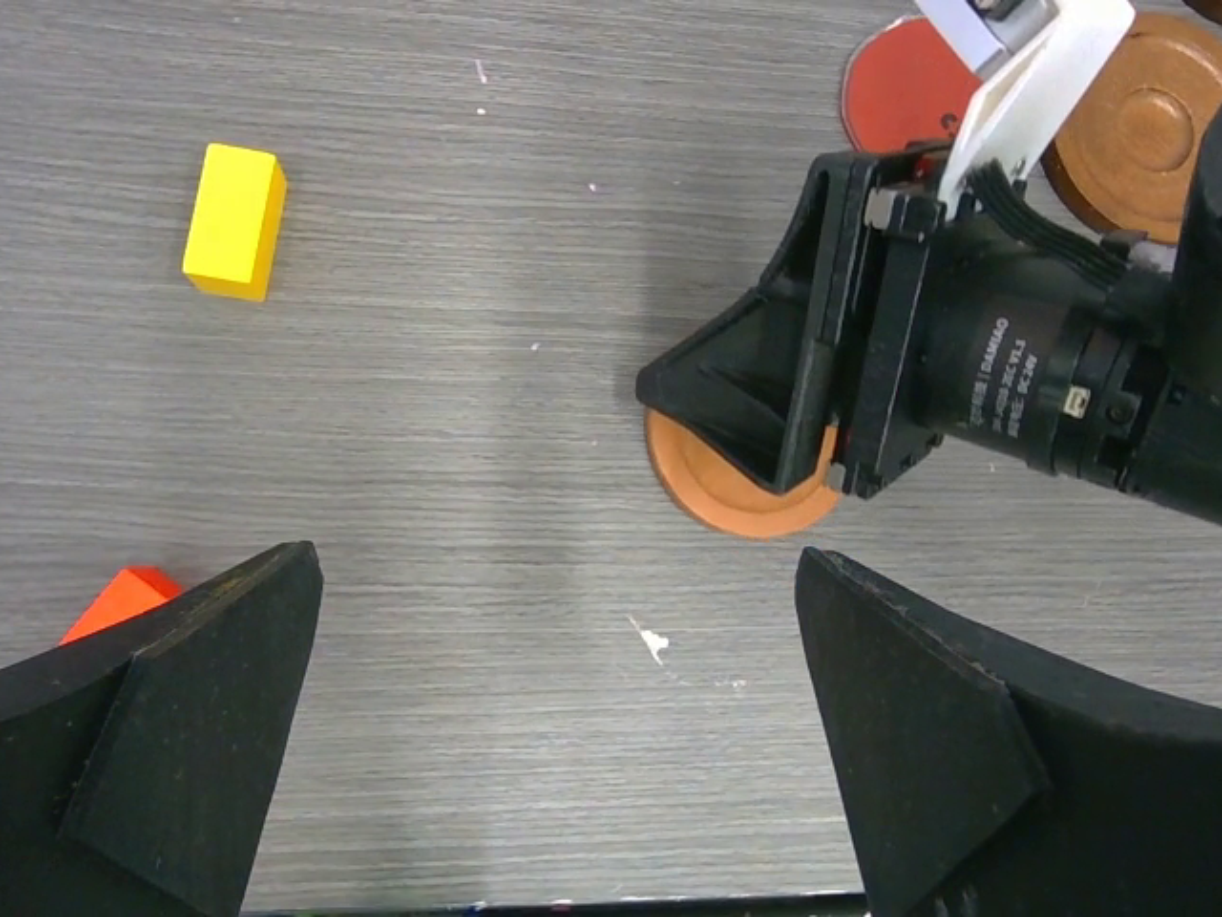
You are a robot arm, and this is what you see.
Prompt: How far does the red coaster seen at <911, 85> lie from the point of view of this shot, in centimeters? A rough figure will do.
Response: Looks like 37 cm.

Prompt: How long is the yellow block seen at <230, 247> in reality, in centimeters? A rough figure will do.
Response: It measures roughly 5 cm.

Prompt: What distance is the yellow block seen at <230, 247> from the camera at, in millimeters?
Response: Somewhere near 299 mm.

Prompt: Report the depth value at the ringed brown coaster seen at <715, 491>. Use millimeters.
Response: It's roughly 334 mm from the lens.

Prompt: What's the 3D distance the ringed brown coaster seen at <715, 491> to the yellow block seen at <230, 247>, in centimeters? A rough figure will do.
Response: Looks like 21 cm.

